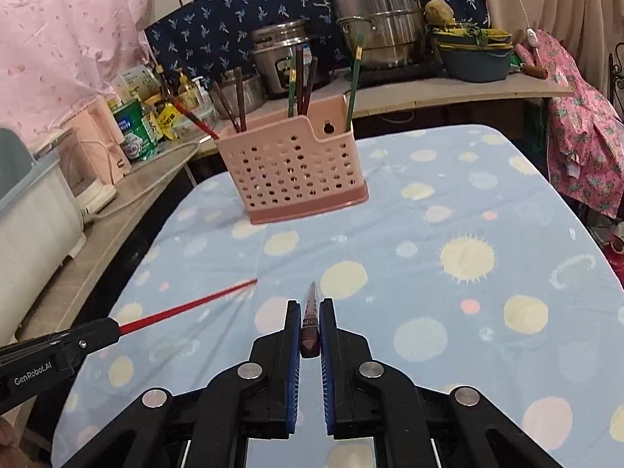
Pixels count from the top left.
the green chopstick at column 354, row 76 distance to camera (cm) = 37.3
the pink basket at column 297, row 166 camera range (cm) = 40.4
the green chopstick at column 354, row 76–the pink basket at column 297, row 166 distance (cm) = 14.7
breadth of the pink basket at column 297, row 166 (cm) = 17.8
